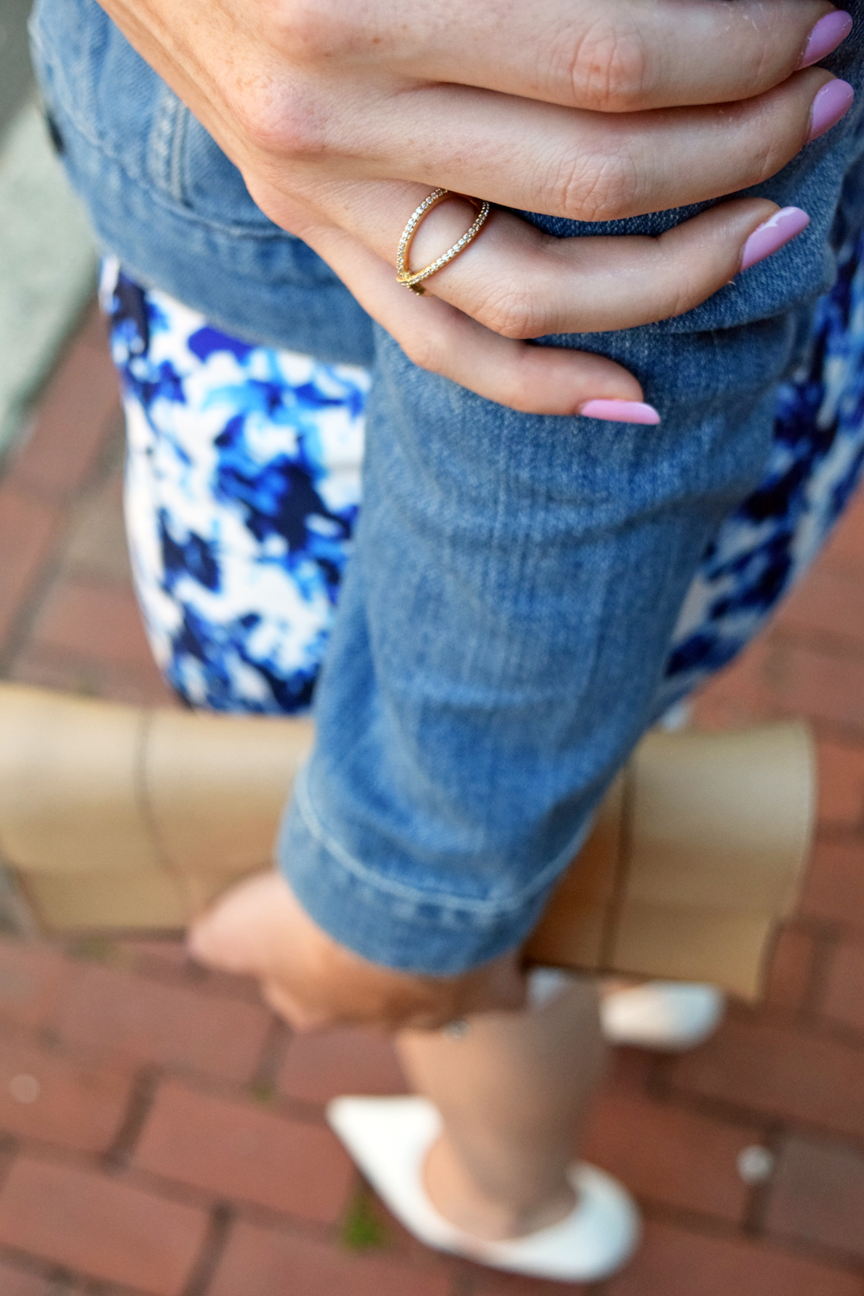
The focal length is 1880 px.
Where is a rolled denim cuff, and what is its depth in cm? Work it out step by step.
Position in the image: (399, 904)
Opposite edges: (280, 867), (526, 937)
Apparent size = sqrt((526 - 280)^2 + (937 - 867)^2) = 256 px
True size: about 11.7 cm
Distance from the camera = focal length * true size / apparent size = 1880 * 11.7 / 256 = 85.9 cm
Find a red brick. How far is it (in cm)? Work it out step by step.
Position in the image: (245, 1154)
Opposite edges: (146, 1122), (348, 1188)
Apparent size = sqrt((348 - 146)^2 + (1188 - 1122)^2) = 213 px
True size: about 17.3 cm
Distance from the camera = focal length * true size / apparent size = 1880 * 17.3 / 213 = 152.7 cm
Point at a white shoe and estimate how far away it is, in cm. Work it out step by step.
Position in the image: (533, 1254)
Opposite edges: (327, 1116), (625, 1259)
Apparent size = sqrt((625 - 327)^2 + (1259 - 1116)^2) = 331 px
True size: about 25.6 cm
Distance from the camera = focal length * true size / apparent size = 1880 * 25.6 / 331 = 145.4 cm
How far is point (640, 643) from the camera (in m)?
0.762
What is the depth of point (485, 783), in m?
0.796
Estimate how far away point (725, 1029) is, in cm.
161.1
